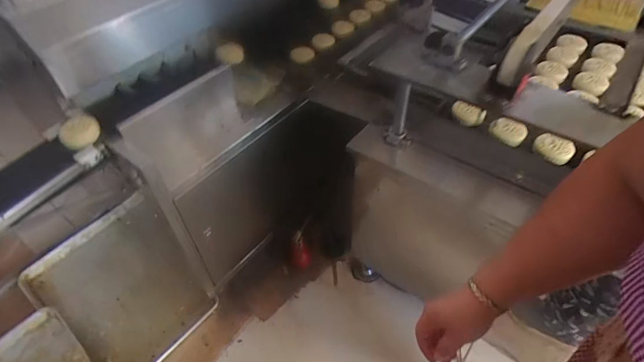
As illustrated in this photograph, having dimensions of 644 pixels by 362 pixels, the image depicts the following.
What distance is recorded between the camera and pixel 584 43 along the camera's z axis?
1.083 metres

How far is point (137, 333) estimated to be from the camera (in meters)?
1.259

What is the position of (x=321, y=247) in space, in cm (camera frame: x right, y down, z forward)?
(-0.3, 26.3, 150.9)

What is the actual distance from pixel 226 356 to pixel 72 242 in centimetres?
77.0

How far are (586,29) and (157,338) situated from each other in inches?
63.06

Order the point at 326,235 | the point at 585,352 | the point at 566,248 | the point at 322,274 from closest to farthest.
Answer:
the point at 566,248, the point at 585,352, the point at 322,274, the point at 326,235

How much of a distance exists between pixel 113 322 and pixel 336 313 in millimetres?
741

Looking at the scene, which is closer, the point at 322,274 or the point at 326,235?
the point at 322,274

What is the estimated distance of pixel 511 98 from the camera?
0.600 meters

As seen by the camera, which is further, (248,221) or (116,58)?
(248,221)

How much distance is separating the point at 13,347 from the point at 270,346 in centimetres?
77.3

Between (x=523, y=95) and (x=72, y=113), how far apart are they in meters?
0.903

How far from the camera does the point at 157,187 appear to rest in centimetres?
81.5

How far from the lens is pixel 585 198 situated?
397 millimetres

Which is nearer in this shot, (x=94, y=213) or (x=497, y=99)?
(x=497, y=99)

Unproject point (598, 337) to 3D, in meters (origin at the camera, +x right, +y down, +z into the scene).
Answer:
(0.368, 0.209, 0.507)

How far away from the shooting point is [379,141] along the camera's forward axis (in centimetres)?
89.5

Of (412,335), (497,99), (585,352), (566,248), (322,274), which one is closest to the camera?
(566,248)

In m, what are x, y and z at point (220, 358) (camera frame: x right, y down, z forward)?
(-0.312, 0.548, 1.175)

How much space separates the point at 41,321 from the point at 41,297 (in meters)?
0.135

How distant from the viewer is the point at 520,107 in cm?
59.7

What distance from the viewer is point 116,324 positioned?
1263 millimetres

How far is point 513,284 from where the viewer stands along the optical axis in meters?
0.450
